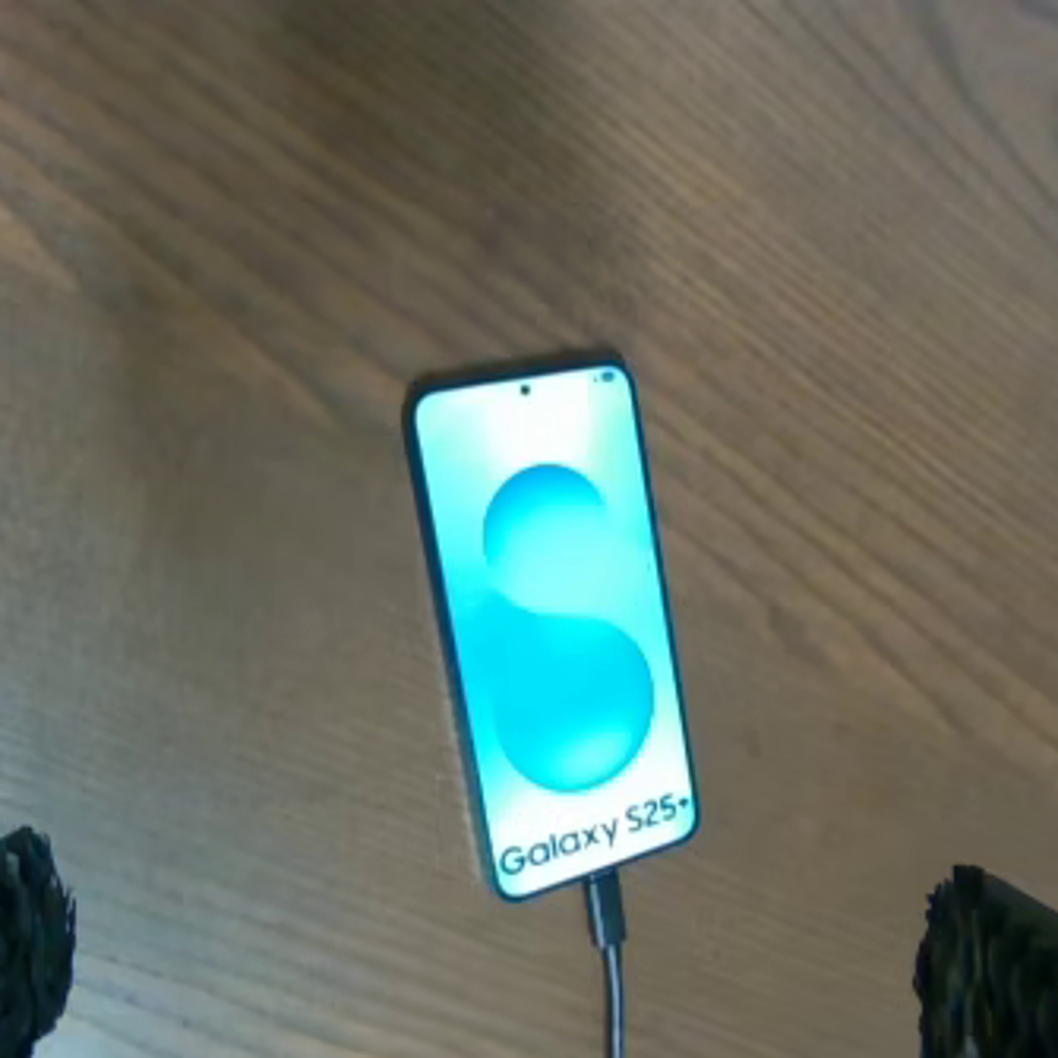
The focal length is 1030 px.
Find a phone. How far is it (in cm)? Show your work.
Position in the image: (519, 427)
Edge pixels: (512, 365), (598, 870)
Size in the image = √((598 - 512)² + (870 - 365)²) = 512 px
Actual size ≈ 15.8 cm
Depth = focal length × actual size / size in the image = 1030 × 15.8 / 512 = 31.8 cm
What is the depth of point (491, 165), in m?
0.307
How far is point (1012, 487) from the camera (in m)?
0.402
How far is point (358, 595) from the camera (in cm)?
29.6
